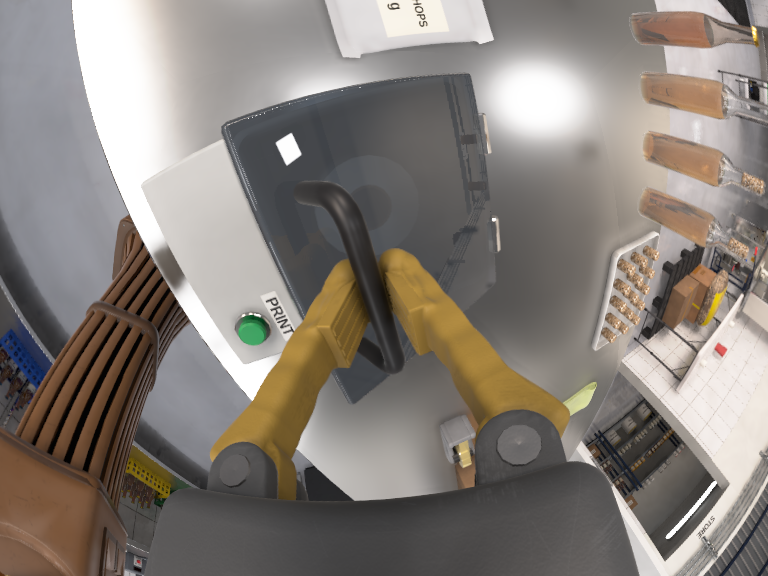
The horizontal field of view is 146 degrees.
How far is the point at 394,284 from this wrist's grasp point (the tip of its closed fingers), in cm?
2.7

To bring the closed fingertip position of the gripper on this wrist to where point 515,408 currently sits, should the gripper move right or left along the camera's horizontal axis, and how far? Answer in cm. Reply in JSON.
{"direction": "right", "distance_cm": 3.2}

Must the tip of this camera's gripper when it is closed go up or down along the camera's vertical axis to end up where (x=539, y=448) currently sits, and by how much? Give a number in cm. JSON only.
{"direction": "down", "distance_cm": 3.4}

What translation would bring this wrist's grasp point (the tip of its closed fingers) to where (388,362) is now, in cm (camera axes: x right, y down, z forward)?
(0.5, 3.7, 0.0)

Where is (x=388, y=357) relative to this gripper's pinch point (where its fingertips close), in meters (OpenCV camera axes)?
(0.005, 0.034, -0.003)

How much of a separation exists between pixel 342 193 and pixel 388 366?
81 millimetres

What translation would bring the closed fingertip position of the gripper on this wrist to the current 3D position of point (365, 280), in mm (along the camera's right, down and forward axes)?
(-4, 0, -26)

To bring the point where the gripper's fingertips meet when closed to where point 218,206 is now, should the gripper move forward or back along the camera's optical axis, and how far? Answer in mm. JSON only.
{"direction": "forward", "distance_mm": 35}

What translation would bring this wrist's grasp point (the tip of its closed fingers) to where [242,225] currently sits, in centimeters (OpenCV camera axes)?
(-9.0, -3.8, 4.6)

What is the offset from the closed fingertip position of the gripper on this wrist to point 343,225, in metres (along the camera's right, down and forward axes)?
(-0.010, -0.018, -0.037)

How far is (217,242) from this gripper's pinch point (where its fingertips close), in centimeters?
12.2

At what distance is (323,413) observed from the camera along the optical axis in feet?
1.490

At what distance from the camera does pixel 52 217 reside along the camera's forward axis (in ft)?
2.544

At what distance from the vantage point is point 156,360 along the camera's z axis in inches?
24.16

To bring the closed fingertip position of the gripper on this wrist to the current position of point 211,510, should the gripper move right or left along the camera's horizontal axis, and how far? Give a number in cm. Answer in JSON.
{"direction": "left", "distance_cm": 2.8}

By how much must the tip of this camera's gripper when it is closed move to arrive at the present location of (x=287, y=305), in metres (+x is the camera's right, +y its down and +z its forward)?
(-0.070, 0.016, 0.084)

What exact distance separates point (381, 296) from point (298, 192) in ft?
0.174

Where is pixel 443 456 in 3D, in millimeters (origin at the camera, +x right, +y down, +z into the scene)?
(144, 409, 647)

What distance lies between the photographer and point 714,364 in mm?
1936
